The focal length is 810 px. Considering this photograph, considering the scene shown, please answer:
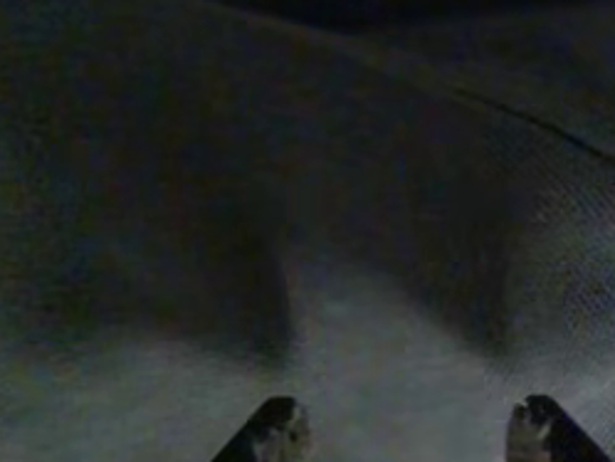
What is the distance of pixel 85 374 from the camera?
0.435ft

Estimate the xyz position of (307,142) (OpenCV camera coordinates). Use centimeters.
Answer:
(0.0, -1.4, 12.2)

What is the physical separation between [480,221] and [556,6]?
0.113 ft

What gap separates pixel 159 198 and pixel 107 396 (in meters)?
0.03

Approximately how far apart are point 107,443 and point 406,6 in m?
0.08

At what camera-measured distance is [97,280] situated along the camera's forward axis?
129 mm

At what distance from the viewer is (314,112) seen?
0.12m

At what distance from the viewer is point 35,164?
125 millimetres

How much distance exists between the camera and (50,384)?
0.13 meters

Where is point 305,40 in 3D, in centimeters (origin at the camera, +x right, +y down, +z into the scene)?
(0.0, -2.8, 11.9)

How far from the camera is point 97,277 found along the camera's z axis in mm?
128

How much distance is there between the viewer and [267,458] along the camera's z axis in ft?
0.27

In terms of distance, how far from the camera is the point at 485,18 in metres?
0.12

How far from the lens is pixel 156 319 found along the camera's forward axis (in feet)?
0.42

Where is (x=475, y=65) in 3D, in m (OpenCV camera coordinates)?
(0.025, -0.025, 0.116)

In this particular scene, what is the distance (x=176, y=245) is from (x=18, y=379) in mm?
33

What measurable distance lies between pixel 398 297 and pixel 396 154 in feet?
0.07
